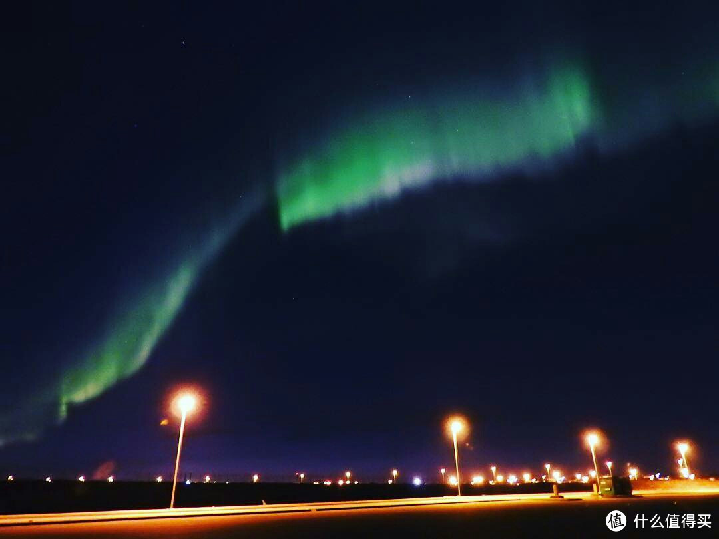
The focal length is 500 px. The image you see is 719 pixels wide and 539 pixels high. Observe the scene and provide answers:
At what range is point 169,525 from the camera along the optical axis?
768 inches

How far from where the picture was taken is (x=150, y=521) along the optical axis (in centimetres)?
2194

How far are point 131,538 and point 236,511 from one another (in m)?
12.4

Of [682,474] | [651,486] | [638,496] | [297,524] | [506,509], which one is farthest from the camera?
[682,474]

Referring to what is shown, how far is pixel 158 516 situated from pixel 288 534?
12.0m

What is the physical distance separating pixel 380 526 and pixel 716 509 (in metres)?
17.1

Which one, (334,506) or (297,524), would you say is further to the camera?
(334,506)

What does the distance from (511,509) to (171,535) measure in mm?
18366

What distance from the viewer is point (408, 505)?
105 feet

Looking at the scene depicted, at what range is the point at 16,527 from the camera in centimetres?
1927

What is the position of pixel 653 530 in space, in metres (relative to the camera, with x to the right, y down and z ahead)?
(9.11, 8.08, 15.60)

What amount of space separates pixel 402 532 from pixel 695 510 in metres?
15.6

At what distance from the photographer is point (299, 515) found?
971 inches

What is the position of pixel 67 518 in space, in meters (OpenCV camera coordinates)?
(-12.62, 10.78, 21.77)

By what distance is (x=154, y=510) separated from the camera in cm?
2706

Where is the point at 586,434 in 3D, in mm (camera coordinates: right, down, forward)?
(21199, 15426, 46938)

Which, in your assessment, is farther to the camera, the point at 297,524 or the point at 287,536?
the point at 297,524

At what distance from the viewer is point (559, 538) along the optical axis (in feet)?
46.3

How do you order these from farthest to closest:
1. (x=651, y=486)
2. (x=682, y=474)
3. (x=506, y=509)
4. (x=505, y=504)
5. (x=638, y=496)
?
1. (x=682, y=474)
2. (x=651, y=486)
3. (x=638, y=496)
4. (x=505, y=504)
5. (x=506, y=509)

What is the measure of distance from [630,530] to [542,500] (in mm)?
24100

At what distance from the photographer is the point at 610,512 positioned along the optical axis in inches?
851

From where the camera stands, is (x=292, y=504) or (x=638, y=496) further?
(x=638, y=496)

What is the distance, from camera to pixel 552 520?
1992 centimetres
